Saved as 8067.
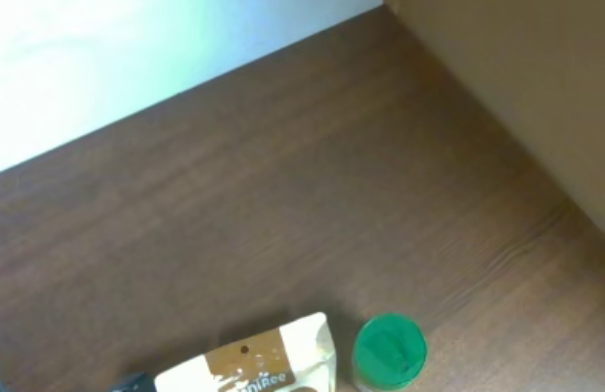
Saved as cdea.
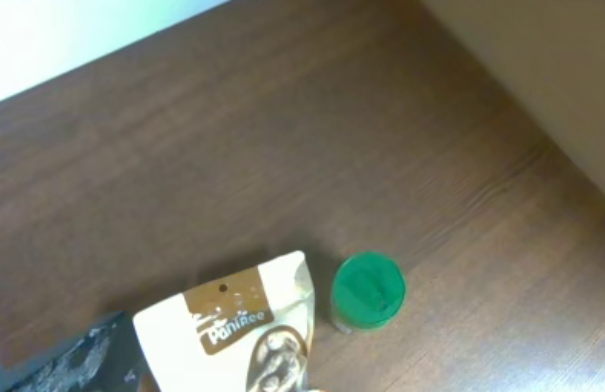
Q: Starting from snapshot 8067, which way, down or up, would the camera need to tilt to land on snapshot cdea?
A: down
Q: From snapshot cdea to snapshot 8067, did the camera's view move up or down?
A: up
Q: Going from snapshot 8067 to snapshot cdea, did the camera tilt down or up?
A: down
